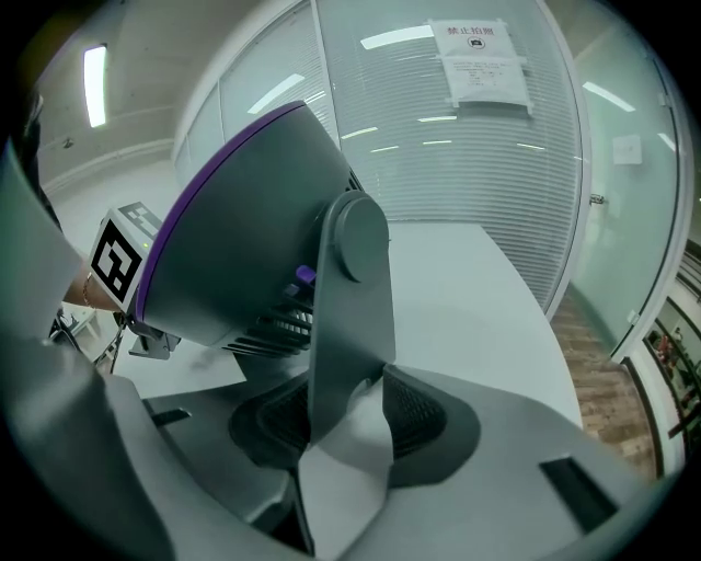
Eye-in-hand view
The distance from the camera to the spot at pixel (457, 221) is 62.2 centimeters.
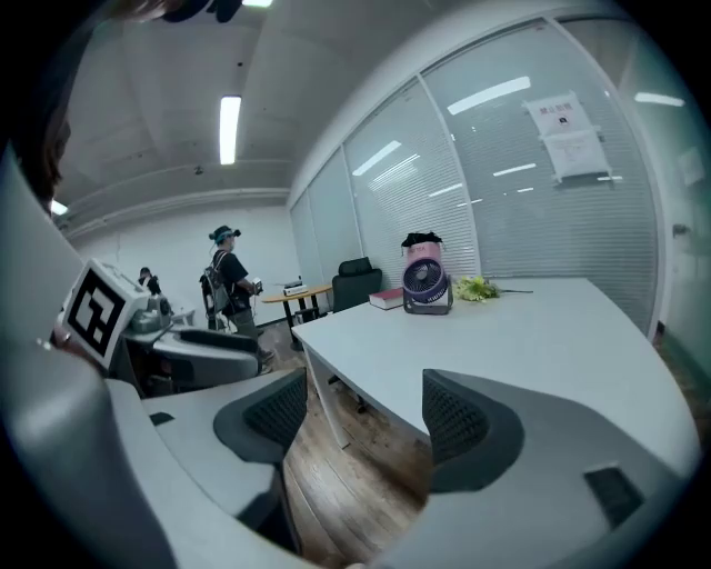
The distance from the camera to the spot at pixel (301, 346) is 227.5 centimeters.
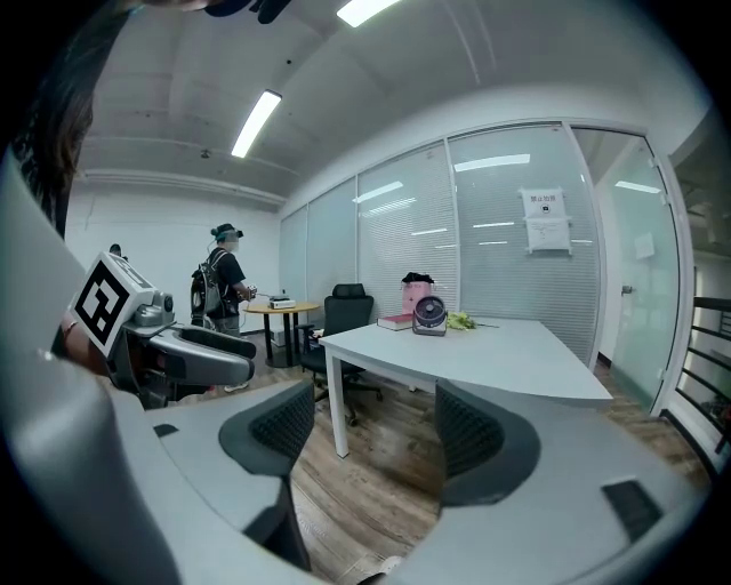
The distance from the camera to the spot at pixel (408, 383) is 50.5 centimeters.
